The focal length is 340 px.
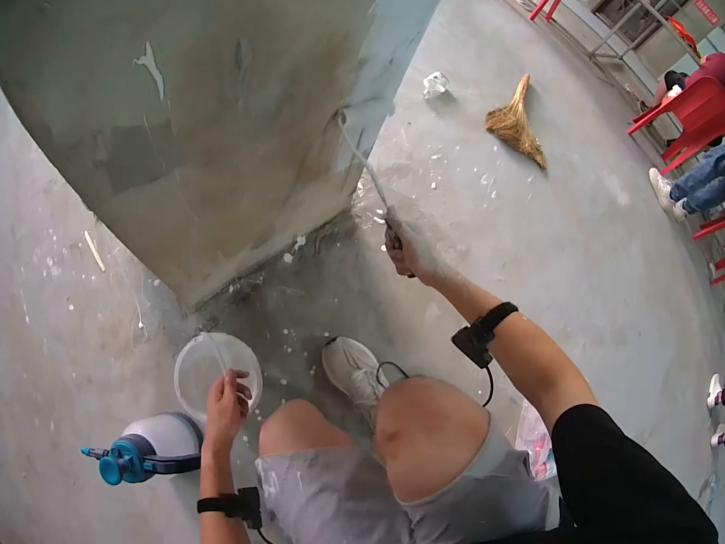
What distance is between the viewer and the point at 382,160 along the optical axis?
98.6 centimetres

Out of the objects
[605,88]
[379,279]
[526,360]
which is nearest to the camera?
[526,360]

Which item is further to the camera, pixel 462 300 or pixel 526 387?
pixel 462 300

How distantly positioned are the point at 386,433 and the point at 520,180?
112.3cm

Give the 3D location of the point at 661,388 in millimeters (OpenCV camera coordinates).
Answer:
(1357, 529, 998)

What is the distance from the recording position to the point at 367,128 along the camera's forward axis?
1.886 ft

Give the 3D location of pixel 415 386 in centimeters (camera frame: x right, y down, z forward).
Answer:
(4.9, 10.7, 29.9)

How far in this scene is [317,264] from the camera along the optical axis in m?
0.833

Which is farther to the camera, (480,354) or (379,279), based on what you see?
(379,279)

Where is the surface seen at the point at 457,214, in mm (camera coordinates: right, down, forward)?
(291, -180, 992)

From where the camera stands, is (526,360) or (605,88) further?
(605,88)

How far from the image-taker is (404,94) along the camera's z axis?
3.635ft

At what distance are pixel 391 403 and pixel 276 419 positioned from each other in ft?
0.745

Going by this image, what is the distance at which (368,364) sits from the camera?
0.708 metres

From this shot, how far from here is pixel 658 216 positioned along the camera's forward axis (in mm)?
1408

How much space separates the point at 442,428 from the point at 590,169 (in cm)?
165.1

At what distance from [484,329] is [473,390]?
17.39 inches

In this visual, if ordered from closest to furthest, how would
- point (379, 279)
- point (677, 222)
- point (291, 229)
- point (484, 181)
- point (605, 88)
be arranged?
point (291, 229) < point (379, 279) < point (484, 181) < point (677, 222) < point (605, 88)

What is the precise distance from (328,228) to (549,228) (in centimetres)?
80.0

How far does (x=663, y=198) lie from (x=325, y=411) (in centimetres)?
222.0

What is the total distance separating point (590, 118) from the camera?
5.041 feet

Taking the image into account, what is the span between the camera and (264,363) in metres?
0.718

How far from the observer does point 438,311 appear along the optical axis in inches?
33.45
